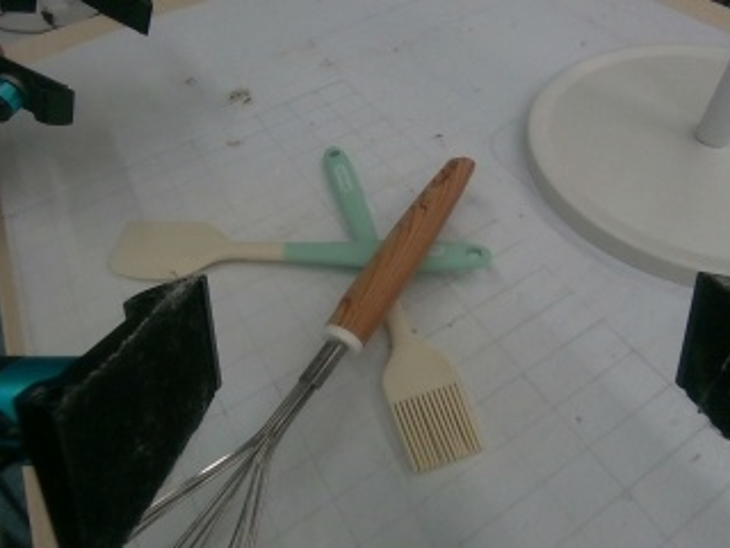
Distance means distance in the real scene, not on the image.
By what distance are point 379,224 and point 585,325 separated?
0.119 meters

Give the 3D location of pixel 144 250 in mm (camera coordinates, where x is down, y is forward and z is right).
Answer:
(-13, 284, -122)

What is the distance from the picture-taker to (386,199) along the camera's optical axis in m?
0.288

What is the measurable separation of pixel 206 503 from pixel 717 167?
300 mm

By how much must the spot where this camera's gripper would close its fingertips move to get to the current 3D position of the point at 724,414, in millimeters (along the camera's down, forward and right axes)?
(17, -34, 44)

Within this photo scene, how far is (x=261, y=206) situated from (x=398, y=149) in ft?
0.303

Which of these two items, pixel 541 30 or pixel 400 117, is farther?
pixel 541 30

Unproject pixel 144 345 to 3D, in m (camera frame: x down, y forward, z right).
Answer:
(0.010, 0.071, -0.031)

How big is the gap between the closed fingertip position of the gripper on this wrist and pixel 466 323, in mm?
127

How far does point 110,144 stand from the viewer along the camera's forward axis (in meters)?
0.354

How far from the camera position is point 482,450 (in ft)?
0.645

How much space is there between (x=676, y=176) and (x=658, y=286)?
7.0 centimetres

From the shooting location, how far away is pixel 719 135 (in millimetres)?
260

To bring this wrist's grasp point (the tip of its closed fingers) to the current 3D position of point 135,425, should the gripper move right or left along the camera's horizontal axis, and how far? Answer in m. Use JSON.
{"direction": "left", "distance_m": 0.047}

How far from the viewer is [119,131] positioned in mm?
362

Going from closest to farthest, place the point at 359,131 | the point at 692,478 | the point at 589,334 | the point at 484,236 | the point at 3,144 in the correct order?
the point at 692,478, the point at 589,334, the point at 484,236, the point at 359,131, the point at 3,144

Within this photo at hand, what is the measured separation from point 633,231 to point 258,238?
19.7cm

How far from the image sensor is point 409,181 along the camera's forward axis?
11.63 inches

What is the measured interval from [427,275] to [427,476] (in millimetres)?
98

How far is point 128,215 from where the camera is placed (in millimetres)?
306

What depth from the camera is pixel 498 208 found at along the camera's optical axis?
27.3 centimetres

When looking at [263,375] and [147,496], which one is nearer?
[147,496]

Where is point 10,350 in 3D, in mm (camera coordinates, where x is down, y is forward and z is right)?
(38, 258, -177)

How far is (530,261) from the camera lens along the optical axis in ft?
0.818

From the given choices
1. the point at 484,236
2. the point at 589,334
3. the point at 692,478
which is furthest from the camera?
the point at 484,236

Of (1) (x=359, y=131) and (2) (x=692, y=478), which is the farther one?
(1) (x=359, y=131)

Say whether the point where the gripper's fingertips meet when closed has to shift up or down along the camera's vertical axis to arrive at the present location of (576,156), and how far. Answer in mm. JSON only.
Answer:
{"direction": "up", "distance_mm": 74}
